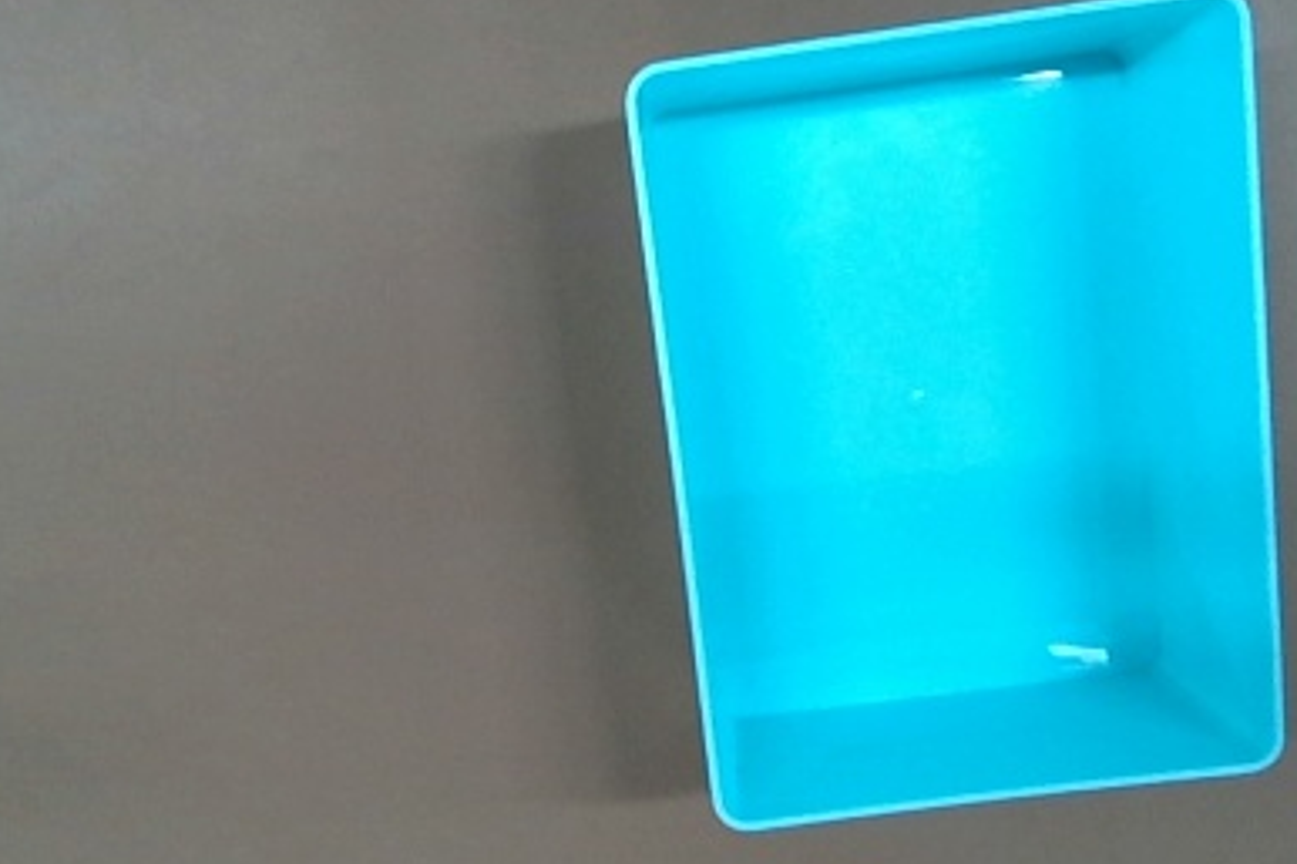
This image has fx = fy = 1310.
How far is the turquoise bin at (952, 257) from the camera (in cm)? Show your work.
Real size ≈ 25.8 cm
Opposite edges: (668, 447), (1265, 374)
Size in pixels = √((1265 − 668)² + (447 − 374)²) = 601 px
Distance = focal length × real size / size in pixels = 1310 × 25.8 / 601 = 56.2 cm
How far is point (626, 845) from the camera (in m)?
0.667
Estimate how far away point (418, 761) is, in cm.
66.4
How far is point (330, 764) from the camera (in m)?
0.666
